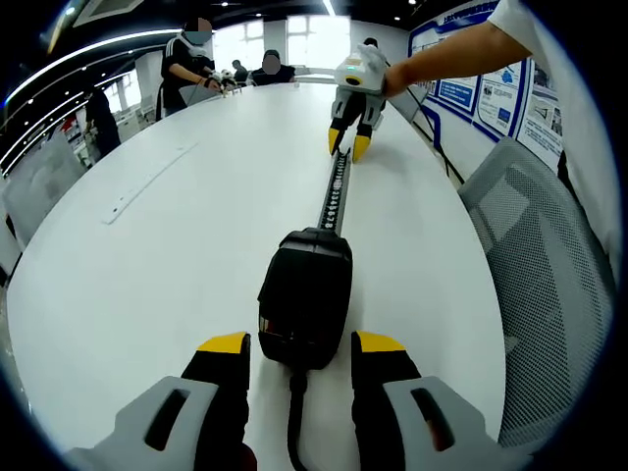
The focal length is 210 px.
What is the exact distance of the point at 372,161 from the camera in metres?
0.35

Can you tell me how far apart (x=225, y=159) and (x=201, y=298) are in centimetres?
28.3

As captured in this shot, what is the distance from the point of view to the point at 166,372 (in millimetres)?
115

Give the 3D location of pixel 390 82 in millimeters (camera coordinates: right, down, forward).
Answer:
(141, -274, 268)

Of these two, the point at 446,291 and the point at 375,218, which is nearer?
the point at 446,291

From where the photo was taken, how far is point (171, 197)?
0.895 ft

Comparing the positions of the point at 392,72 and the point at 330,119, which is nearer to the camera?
the point at 392,72

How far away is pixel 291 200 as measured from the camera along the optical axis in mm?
264

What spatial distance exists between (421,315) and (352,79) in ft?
1.05

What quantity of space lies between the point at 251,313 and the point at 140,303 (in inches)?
4.96

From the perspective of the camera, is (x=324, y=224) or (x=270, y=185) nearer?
(x=324, y=224)

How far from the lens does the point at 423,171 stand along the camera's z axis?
13.55 inches

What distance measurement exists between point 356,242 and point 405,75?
12.76 inches

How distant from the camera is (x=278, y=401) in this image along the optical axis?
113mm

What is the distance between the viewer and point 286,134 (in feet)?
1.43

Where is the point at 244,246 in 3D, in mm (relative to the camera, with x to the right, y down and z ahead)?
(-68, 8, 210)

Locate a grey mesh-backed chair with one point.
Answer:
(550, 245)

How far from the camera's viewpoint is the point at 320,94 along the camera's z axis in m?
0.92
